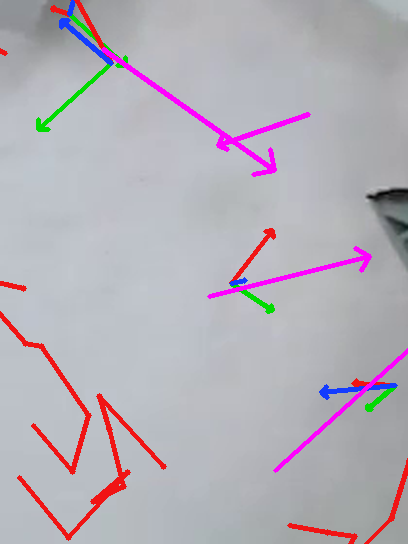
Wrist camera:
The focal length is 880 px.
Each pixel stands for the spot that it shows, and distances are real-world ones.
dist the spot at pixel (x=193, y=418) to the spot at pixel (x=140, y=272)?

approx. 42 mm

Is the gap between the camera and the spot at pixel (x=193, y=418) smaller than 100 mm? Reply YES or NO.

NO

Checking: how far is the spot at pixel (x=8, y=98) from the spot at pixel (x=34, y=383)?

approx. 79 mm

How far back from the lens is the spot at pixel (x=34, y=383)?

approx. 247 mm

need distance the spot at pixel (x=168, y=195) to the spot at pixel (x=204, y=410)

approx. 59 mm

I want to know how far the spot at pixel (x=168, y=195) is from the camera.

approx. 217 mm

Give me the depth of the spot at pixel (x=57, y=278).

approx. 234 mm

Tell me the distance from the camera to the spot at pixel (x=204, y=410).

approx. 237 mm

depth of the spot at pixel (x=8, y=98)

approx. 218 mm

